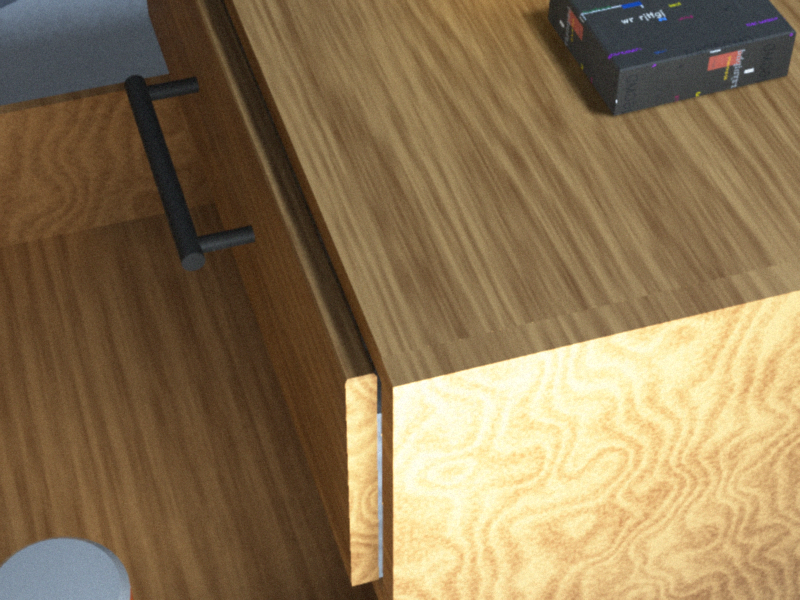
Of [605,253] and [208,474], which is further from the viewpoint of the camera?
[208,474]

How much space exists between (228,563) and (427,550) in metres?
0.255

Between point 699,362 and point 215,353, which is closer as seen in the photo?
point 699,362

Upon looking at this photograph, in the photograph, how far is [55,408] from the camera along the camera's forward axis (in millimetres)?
965

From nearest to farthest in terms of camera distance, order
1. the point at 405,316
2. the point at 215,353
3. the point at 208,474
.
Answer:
1. the point at 405,316
2. the point at 208,474
3. the point at 215,353

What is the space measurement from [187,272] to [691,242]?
18.77 inches

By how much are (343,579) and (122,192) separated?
31.6cm

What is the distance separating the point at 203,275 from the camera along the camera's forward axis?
1.042m

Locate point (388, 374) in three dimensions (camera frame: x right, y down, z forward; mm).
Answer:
(-4, 26, 587)

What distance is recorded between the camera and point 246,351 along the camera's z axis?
99.7cm

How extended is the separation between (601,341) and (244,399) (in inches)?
16.01

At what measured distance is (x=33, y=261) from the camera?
1.050m

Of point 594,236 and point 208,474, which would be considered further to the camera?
point 208,474

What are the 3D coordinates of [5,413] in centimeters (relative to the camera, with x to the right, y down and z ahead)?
(-23.0, 6.6, 96.3)

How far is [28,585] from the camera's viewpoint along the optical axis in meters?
0.735

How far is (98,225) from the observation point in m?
1.071

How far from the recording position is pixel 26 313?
101.8cm

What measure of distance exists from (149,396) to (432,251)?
0.384 meters

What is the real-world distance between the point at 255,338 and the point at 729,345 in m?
0.433

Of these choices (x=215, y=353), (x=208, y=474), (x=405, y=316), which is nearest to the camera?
(x=405, y=316)

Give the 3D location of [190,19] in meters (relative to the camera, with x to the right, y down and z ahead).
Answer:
(-0.102, -0.136, 0.804)

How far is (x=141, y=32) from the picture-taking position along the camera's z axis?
1.247 m

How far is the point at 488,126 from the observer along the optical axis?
26.88 inches
